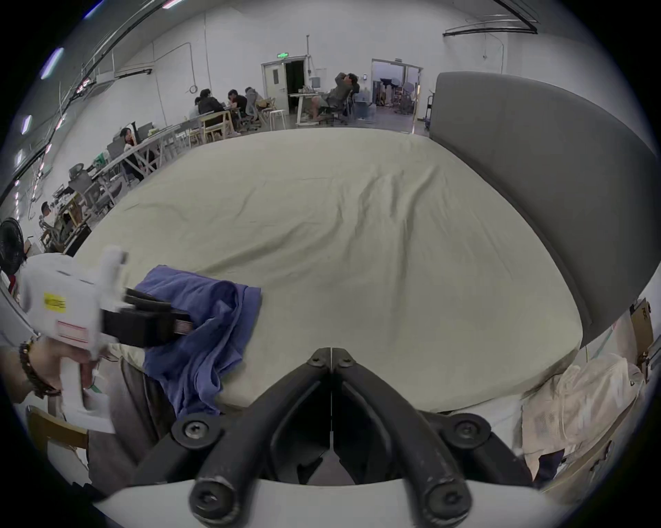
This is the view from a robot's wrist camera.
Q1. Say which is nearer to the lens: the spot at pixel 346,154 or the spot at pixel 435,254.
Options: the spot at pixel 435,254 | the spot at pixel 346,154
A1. the spot at pixel 435,254

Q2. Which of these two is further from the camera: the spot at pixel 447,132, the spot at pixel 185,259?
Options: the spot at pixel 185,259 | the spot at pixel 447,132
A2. the spot at pixel 447,132

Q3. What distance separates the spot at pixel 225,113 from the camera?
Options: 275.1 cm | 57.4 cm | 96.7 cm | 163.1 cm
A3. 275.1 cm

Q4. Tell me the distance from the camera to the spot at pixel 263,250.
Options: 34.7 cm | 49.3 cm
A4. 34.7 cm

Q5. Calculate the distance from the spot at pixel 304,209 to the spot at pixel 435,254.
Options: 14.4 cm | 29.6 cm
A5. 29.6 cm

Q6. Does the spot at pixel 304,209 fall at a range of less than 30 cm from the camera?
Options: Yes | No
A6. No

